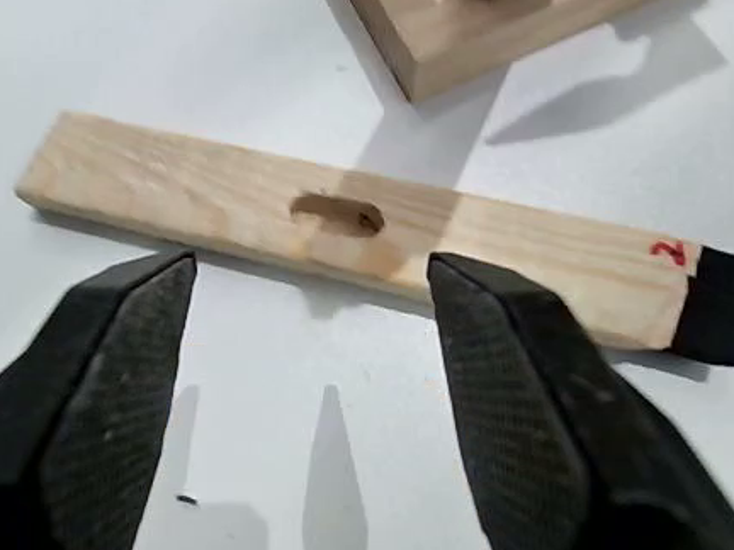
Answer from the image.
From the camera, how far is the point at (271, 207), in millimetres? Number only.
167
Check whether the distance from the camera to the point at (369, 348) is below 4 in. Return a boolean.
False
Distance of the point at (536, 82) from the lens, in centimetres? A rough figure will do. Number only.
20
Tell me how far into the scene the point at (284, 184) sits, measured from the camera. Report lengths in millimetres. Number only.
169
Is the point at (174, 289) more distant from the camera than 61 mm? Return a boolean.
True
